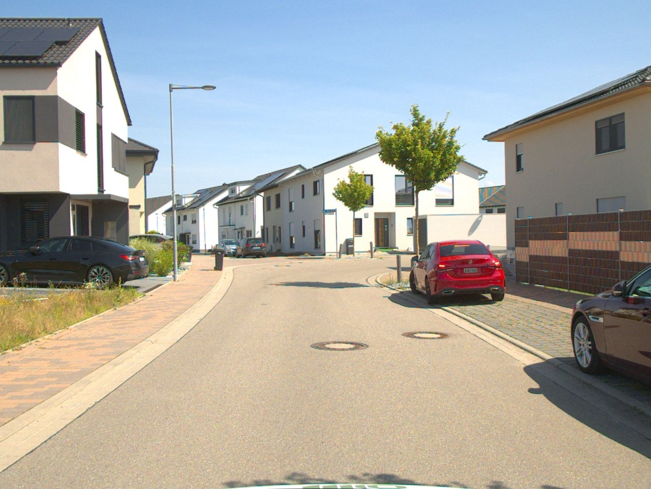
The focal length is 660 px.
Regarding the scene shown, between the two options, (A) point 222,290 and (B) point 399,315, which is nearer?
(B) point 399,315

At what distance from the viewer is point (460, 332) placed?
1117 centimetres

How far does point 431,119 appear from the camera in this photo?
69.7 feet

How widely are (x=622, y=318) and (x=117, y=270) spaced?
14.5 m

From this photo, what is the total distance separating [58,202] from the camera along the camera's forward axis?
20.9 meters

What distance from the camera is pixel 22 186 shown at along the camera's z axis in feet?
65.1

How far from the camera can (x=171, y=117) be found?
22.4 m

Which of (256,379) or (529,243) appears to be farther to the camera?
(529,243)

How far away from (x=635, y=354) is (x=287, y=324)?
5.97 metres

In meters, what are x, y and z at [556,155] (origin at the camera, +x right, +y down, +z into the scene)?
(9.40, -3.46, 26.82)

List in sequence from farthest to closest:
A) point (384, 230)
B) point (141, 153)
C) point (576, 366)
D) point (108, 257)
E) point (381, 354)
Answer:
1. point (384, 230)
2. point (141, 153)
3. point (108, 257)
4. point (381, 354)
5. point (576, 366)

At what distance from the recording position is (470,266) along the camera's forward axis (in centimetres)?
1493

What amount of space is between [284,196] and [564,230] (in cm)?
4257

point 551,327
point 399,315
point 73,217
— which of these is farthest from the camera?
point 73,217

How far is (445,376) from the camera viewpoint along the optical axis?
7549 mm

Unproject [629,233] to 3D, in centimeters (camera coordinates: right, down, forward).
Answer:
(643, -22, 1396)

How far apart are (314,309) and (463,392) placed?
7.82 m

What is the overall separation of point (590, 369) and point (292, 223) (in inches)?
1937

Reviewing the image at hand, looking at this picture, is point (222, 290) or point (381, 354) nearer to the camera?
point (381, 354)

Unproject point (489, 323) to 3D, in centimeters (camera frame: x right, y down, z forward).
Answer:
(296, 136, 1190)

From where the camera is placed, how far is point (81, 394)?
21.4 feet

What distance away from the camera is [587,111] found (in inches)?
958

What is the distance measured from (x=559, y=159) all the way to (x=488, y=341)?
18526 millimetres
